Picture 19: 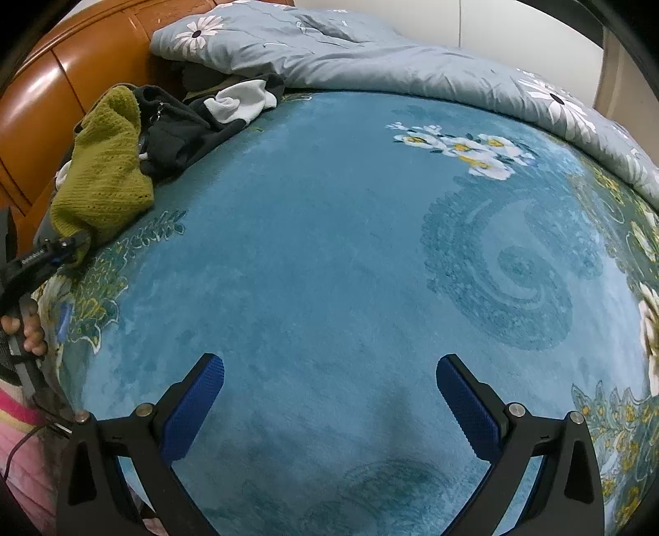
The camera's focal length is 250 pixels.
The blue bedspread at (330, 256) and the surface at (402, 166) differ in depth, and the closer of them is the blue bedspread at (330, 256).
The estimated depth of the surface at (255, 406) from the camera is 144 mm.
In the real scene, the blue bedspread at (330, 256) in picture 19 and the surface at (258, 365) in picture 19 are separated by 99 mm, point to point.
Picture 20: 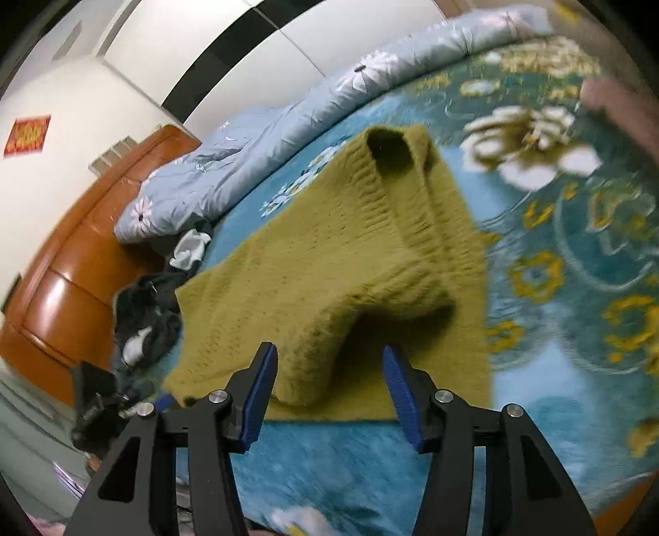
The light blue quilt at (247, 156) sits 713 mm from the camera.
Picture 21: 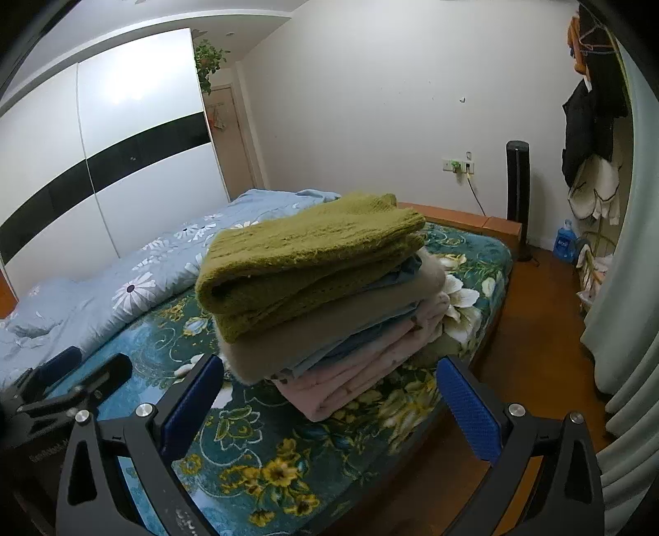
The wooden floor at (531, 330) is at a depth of 836 mm.
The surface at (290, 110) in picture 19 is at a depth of 390 mm.
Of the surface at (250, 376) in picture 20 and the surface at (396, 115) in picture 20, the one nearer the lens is the surface at (250, 376) in picture 20.
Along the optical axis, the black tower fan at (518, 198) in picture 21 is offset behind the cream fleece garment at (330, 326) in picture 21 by 804 mm.
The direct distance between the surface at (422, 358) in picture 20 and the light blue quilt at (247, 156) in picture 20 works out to 794 mm.
